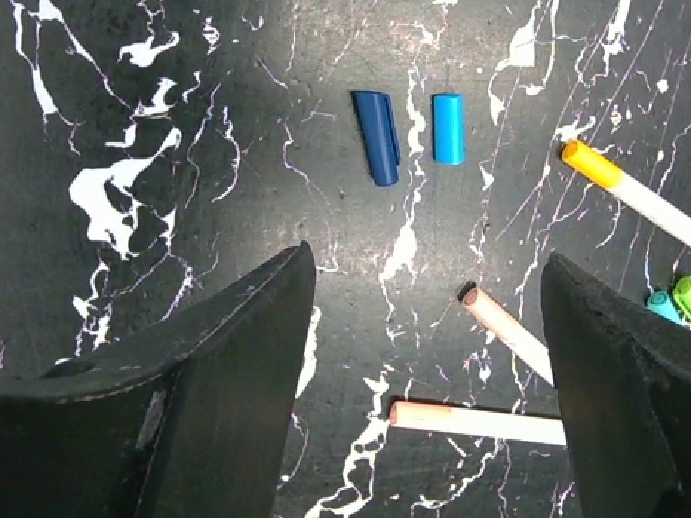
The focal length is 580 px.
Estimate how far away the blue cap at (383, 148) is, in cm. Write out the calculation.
Real size: about 4.1 cm
Edge pixels: (370, 91), (391, 184)
Apparent size = sqrt((391 - 370)^2 + (184 - 91)^2) = 95 px
Distance from the camera = focal length * real size / apparent size = 580 * 4.1 / 95 = 25.0 cm
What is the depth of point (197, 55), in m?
0.227
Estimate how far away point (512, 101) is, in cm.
27.0
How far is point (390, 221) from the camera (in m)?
0.267
